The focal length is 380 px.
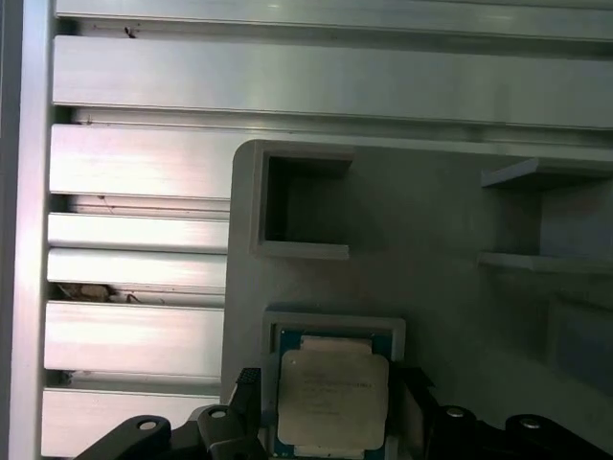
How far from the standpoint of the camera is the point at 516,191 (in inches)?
6.36

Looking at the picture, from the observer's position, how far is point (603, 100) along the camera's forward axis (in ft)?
0.55

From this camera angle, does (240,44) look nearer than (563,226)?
No

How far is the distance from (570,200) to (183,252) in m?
0.16

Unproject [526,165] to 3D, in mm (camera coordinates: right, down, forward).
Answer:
(78, -25, 132)

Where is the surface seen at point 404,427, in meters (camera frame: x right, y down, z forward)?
(0.035, 0.068, 0.134)

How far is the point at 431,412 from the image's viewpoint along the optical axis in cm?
11.7

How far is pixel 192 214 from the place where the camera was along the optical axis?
0.17 metres

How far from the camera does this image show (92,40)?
0.17 metres

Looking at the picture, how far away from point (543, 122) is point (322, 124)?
0.10m

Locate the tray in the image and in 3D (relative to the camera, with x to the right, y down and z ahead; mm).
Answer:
(431, 220), at (54, -6, 163)

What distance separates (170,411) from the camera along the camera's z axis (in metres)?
0.17

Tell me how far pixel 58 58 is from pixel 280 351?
0.530 ft

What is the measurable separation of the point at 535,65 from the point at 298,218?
127 millimetres

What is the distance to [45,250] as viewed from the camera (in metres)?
0.17

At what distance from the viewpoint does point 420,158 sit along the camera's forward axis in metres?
0.16

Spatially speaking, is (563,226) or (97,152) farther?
(97,152)
